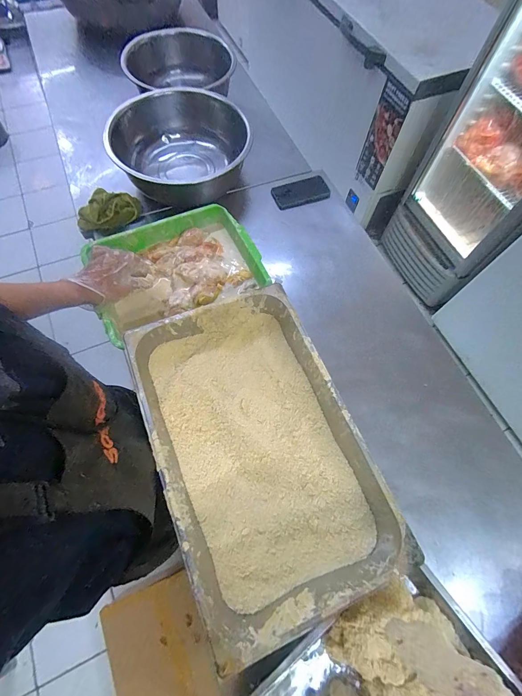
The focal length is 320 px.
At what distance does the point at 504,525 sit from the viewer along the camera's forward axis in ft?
2.048

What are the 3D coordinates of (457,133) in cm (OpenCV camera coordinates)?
(84.7, -92.5, 136.9)

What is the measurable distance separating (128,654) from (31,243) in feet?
7.271

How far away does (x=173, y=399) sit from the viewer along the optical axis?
24.23 inches

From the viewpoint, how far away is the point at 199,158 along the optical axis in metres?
0.957

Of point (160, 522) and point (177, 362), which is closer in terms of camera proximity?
point (160, 522)

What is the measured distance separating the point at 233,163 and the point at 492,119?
105.4 centimetres

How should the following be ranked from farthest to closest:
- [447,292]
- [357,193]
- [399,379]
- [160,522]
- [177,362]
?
[357,193], [447,292], [399,379], [177,362], [160,522]

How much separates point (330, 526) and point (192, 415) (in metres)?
0.322

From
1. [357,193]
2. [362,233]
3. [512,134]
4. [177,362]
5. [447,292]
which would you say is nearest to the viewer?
[177,362]

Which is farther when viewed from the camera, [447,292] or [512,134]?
[447,292]

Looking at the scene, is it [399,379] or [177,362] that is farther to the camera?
[399,379]

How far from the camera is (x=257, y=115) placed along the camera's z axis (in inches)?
44.49

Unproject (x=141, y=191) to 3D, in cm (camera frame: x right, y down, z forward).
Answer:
(-33.1, -43.2, 88.0)

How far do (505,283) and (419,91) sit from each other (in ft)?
2.843

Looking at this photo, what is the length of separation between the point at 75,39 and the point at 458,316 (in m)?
2.012

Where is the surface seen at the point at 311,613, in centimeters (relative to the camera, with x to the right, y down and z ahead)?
(7.0, 36.6, 43.9)

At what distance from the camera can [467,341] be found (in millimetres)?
1491

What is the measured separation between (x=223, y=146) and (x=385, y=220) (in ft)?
3.906

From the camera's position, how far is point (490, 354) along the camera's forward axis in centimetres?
140.5

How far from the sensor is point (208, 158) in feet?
3.121

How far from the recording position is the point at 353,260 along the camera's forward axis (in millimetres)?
853

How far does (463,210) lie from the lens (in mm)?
1465
